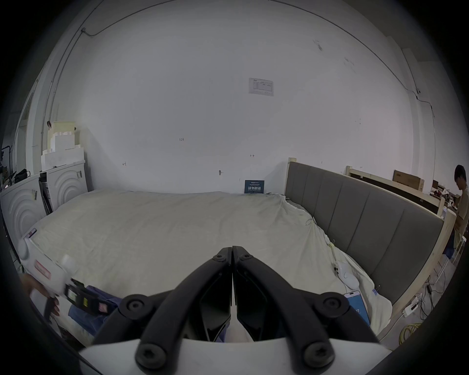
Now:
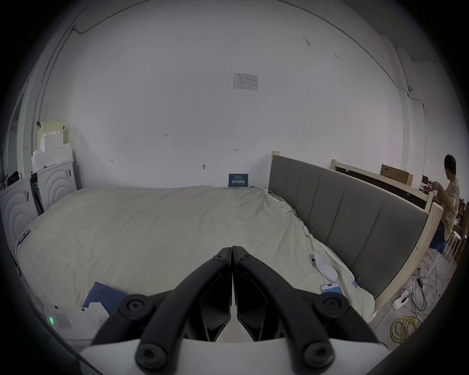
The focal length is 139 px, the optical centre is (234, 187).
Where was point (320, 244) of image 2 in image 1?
[341, 253]
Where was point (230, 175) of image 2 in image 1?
[246, 181]
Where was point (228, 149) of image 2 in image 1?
[244, 155]
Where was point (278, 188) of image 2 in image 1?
[296, 196]
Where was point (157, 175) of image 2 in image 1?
[171, 180]
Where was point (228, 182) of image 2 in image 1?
[244, 189]
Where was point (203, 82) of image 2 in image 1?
[219, 87]
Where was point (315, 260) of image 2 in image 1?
[338, 269]
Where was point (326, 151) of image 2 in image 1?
[341, 158]
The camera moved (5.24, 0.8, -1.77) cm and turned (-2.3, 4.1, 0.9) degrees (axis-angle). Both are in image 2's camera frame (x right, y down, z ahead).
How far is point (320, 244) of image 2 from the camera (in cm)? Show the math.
Same point in image 1: (341, 253)
Lens distortion: too large to triangulate
Depth ≈ 46.1 cm
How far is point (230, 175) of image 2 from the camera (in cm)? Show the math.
Same point in image 1: (246, 181)
Lens distortion: small
Without the rotation = (246, 181) rotated by (2.3, -4.1, -0.9) degrees = (236, 175)
Disparity in x = 236 - 230 = 6 px, too small to triangulate
Depth ≈ 125.4 cm
